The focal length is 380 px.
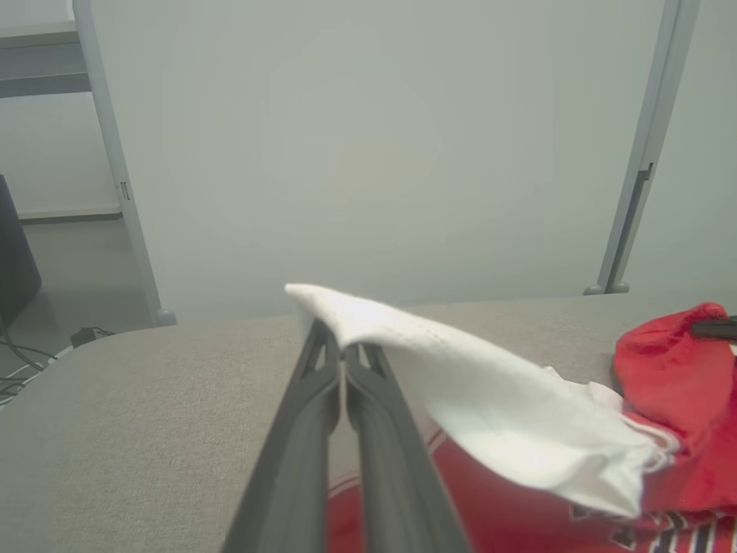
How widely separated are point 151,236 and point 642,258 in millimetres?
1055

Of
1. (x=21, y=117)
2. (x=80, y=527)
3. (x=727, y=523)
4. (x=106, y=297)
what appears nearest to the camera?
(x=727, y=523)

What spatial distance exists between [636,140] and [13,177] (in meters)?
3.527

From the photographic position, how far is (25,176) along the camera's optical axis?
2518 mm

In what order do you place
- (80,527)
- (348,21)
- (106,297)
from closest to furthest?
(80,527), (348,21), (106,297)

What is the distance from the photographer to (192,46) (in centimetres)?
60.1

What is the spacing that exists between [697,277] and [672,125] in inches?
14.72

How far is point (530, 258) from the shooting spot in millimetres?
835

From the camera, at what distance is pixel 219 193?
69.6 centimetres

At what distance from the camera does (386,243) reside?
0.779 meters

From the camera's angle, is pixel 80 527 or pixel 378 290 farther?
pixel 378 290

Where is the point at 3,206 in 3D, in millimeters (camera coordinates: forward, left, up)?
(1302, 1361, 266)

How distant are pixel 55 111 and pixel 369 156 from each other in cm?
286.4

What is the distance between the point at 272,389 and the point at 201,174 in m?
0.500

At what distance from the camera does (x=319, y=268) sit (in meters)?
0.782

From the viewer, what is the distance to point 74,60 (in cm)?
62.1

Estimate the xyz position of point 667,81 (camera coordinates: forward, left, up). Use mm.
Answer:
(726, -561, 365)

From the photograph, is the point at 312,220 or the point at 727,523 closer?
the point at 727,523

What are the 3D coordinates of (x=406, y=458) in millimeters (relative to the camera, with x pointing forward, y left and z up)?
(60, -6, -29)

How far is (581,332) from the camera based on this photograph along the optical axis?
16.77 inches

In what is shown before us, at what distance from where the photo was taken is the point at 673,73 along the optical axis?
72.1cm

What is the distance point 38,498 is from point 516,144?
819 mm

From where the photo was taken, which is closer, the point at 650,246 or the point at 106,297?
the point at 650,246
